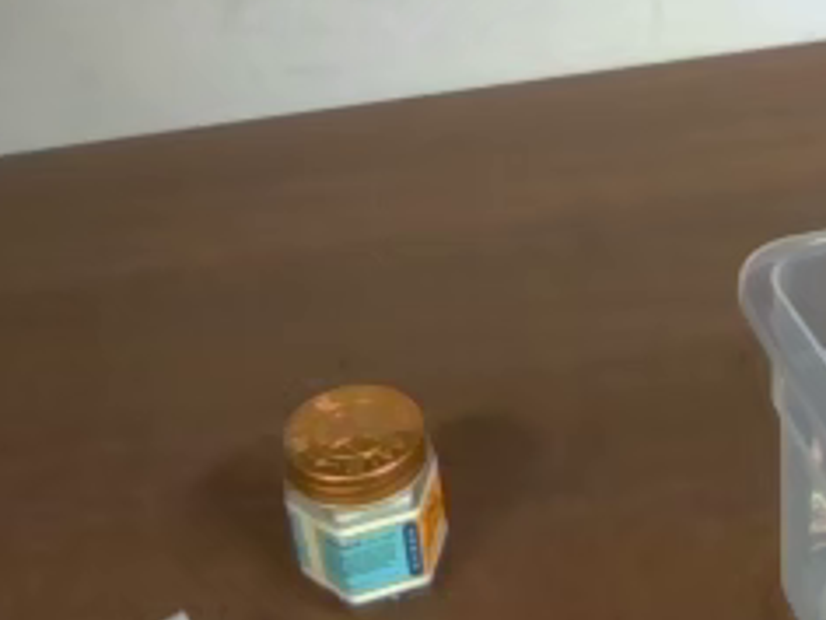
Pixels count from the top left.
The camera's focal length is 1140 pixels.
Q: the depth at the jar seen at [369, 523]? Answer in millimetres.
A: 308 millimetres
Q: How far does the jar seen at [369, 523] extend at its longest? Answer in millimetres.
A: 61 millimetres
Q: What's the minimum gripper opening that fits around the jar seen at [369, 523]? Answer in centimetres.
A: 4.3 centimetres
